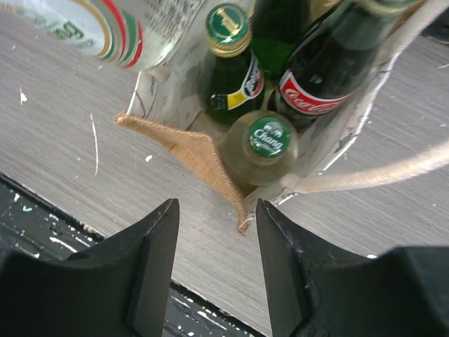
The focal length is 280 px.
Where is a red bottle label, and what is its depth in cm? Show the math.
Location: (309, 104)
Endpoints: (279, 84), (335, 107)
Apparent size = √((335 - 279)² + (107 - 84)²) = 61 px
Physical size ≈ 4.8 cm
Distance = focal length · physical size / apparent size = 280 · 4.8 / 61 = 22.0 cm
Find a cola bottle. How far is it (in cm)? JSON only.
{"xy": [331, 61], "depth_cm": 16.4}
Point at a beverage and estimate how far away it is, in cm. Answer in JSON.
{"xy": [259, 147], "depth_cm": 17.6}
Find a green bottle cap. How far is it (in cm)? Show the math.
Location: (270, 133)
Endpoints: (249, 136), (290, 136)
Apparent size = 290 - 249 = 41 px
Physical size ≈ 2.6 cm
Distance = focal length · physical size / apparent size = 280 · 2.6 / 41 = 17.8 cm
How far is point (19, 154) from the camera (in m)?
0.36
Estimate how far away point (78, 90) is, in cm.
36.0
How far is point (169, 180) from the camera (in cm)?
35.0
